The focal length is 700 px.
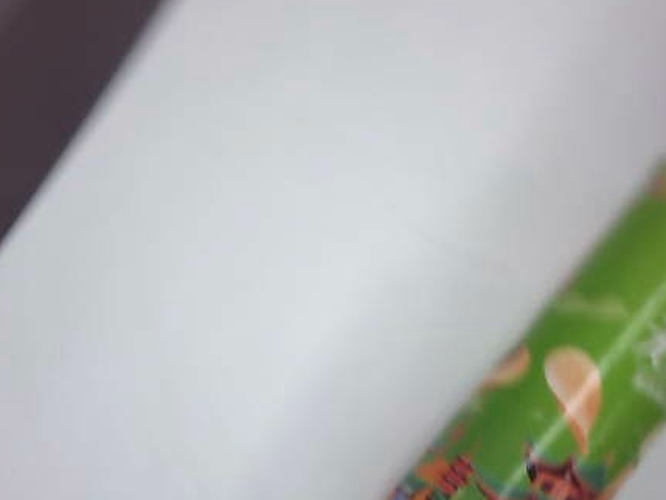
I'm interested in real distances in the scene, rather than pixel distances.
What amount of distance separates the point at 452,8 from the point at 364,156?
100 millimetres

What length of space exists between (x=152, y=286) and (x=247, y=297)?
52mm

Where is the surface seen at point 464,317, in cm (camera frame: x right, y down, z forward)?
(6.3, 3.2, 33.7)

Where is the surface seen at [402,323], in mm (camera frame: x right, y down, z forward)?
(34, 36, 340)

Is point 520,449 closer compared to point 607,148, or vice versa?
point 520,449

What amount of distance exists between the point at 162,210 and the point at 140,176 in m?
0.03

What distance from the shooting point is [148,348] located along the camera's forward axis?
35.4 centimetres

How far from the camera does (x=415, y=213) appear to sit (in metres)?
0.36

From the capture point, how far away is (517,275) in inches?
13.40

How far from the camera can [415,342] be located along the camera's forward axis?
336 millimetres

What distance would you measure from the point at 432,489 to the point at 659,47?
0.854 ft

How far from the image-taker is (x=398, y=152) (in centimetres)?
37.3

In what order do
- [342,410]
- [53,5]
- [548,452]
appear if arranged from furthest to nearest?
1. [53,5]
2. [342,410]
3. [548,452]

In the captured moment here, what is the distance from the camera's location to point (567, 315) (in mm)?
275

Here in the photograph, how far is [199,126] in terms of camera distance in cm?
39.5

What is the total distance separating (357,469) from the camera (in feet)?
1.05

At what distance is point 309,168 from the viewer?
377mm

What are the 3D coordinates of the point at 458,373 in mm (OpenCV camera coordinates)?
(59, 58, 328)

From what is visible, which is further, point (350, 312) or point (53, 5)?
point (53, 5)

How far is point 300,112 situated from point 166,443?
0.19 meters

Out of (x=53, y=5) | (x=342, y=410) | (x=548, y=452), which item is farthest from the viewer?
(x=53, y=5)

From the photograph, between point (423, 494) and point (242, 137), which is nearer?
point (423, 494)

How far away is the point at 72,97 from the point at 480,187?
0.59 meters
